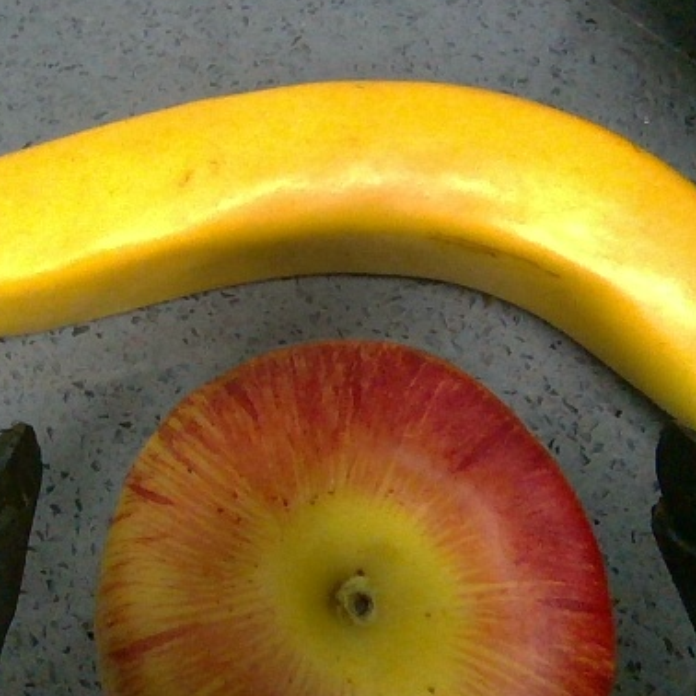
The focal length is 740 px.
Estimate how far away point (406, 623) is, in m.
0.077
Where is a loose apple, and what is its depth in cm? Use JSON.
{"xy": [417, 457], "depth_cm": 8.4}
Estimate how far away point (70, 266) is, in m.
0.140
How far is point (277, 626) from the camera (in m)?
0.077
